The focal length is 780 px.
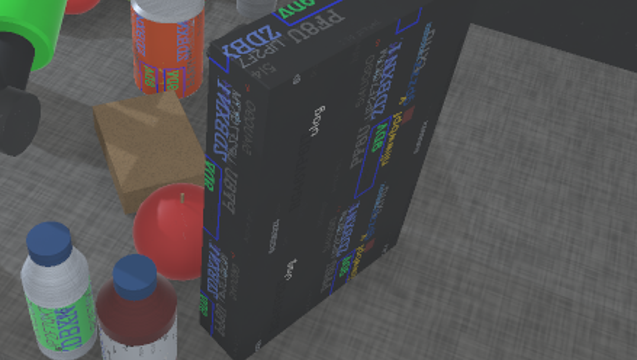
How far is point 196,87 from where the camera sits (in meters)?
0.828

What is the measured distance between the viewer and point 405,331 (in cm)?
67.1

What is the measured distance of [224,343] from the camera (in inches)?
24.66

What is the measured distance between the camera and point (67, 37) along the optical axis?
87.0cm

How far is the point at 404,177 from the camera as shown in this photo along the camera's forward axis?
25.10 inches

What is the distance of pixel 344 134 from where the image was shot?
50.8 centimetres

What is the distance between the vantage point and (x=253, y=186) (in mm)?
471

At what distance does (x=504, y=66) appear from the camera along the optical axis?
3.064 ft

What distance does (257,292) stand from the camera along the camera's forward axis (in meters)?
0.564

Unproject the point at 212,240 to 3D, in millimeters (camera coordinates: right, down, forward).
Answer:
(-75, 43, 550)
